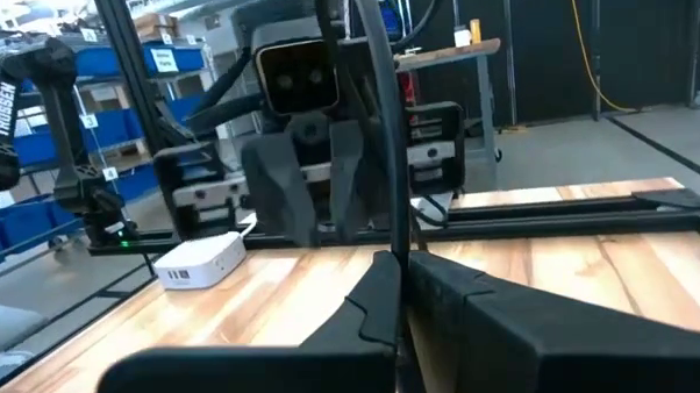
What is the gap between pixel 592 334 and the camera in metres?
0.046

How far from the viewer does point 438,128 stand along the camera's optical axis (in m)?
0.229

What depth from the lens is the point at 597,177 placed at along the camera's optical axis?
248.7 cm

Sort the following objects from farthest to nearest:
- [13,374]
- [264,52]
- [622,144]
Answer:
[622,144] → [13,374] → [264,52]

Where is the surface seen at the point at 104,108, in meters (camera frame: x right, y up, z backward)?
(-2.248, 0.802, -3.489)

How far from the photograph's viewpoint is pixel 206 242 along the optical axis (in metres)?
0.593

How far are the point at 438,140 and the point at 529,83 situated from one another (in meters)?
4.293

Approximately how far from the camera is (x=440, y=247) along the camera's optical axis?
0.503m

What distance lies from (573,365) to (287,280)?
1.618 feet

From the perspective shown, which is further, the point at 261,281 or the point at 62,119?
the point at 62,119

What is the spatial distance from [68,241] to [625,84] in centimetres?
556.6

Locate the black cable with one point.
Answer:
[391,120]

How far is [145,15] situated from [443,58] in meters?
3.180

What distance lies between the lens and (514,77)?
3942 millimetres

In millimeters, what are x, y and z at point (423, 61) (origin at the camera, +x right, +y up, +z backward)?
(422, 771, -2140)

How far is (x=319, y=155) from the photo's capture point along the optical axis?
22.8 centimetres

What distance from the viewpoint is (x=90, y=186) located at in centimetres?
73.3

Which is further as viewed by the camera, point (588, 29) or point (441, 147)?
point (588, 29)
